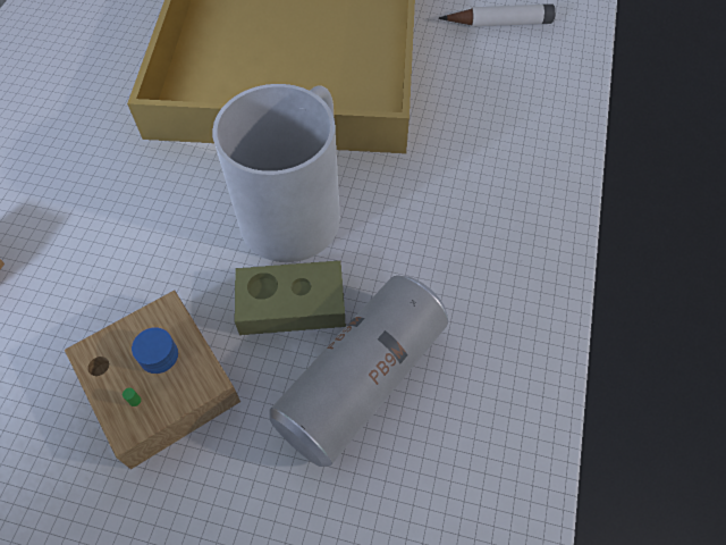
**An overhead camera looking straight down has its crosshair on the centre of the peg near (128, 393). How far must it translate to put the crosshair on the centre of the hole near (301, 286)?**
About 13.7 cm

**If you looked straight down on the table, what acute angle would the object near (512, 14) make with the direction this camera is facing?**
About 87 deg

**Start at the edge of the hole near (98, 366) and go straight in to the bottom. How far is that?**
About 1.2 cm

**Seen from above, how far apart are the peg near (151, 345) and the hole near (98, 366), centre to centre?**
About 4.0 cm

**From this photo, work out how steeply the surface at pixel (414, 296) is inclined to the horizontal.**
About 5 deg

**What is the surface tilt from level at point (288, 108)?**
About 90 deg

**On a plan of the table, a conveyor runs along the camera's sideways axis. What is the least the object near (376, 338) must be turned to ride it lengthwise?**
About 51 deg

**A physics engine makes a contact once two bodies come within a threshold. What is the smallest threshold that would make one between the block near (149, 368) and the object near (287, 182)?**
About 7.1 cm

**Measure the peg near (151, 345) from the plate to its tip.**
About 1.6 cm

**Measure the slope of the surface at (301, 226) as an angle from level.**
About 90 deg

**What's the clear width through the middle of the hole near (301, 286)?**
About 1.5 cm

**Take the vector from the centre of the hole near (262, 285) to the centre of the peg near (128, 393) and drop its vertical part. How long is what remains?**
About 11.8 cm

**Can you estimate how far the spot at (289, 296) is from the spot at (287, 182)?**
About 8.9 cm

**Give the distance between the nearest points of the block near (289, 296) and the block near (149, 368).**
About 2.4 cm

